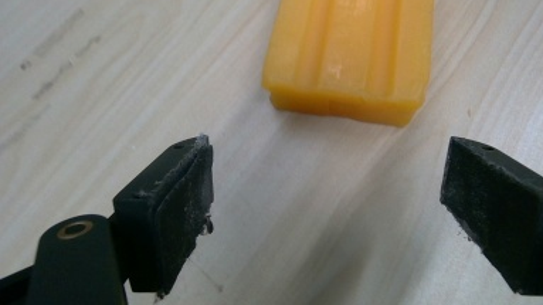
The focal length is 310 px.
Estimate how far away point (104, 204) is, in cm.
15.4
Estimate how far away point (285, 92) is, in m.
0.136
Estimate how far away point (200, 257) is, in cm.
14.0
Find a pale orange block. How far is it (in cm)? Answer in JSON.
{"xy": [348, 67], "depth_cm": 13.2}
